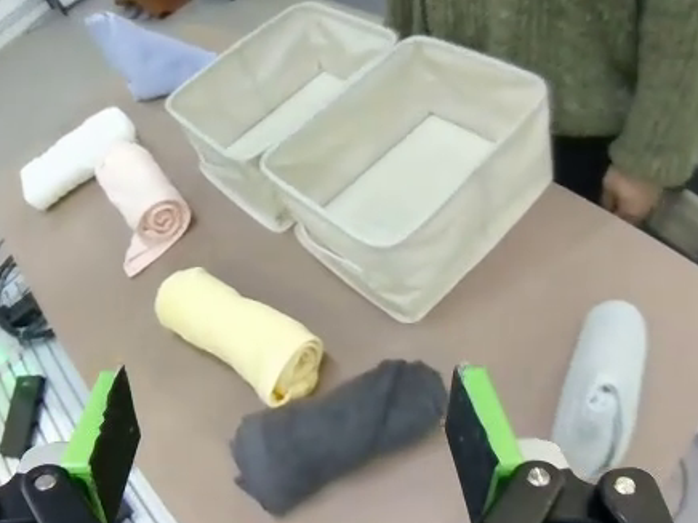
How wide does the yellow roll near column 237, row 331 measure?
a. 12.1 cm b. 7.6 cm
b
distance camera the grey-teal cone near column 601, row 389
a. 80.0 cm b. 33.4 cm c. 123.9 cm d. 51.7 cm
b
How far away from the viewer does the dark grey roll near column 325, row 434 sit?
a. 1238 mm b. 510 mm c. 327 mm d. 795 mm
b
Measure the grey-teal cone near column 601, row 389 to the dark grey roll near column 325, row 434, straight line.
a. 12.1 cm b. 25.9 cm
b
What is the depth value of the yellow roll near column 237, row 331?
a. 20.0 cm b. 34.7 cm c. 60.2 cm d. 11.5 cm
c
